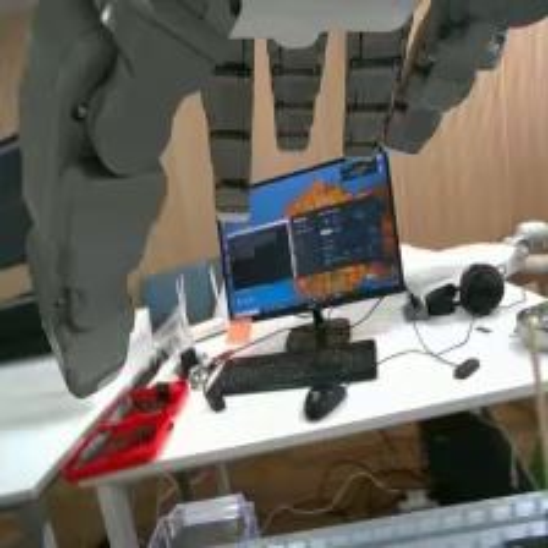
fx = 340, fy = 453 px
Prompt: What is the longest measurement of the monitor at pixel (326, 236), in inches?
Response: Roughly 21.3 inches.

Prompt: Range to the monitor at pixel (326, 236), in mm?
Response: Roughly 1016 millimetres.

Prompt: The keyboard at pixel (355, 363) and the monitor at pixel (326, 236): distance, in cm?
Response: Roughly 31.6 centimetres.

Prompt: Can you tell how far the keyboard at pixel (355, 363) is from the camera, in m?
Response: Roughly 0.834 metres.

